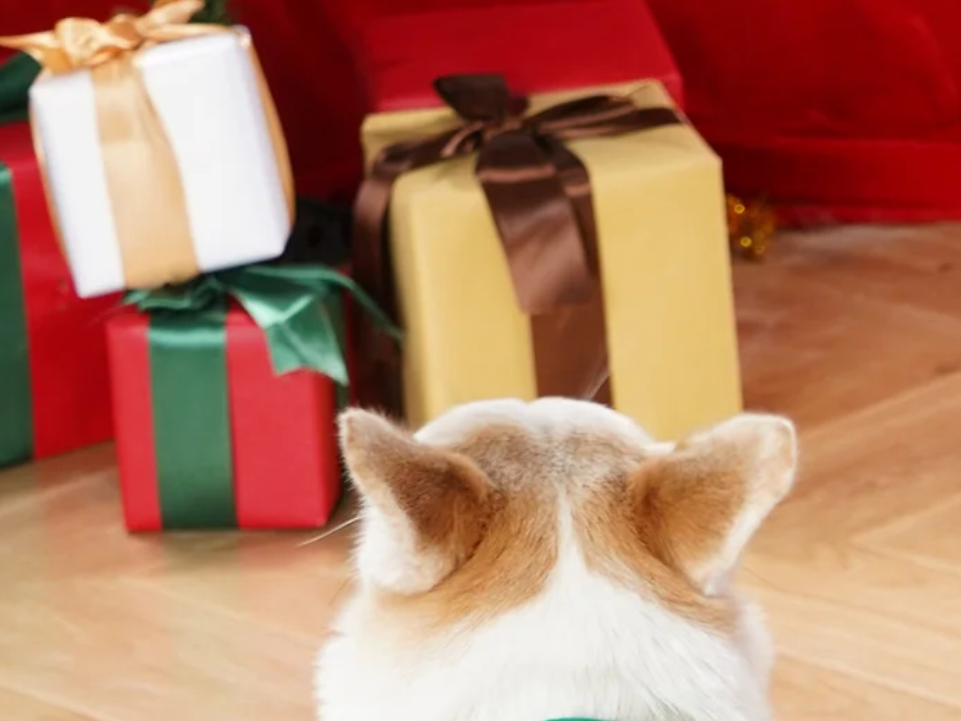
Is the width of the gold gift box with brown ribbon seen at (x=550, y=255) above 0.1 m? Yes.
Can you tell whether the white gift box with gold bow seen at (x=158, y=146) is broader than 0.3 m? No.
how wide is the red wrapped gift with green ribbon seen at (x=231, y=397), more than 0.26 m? No.
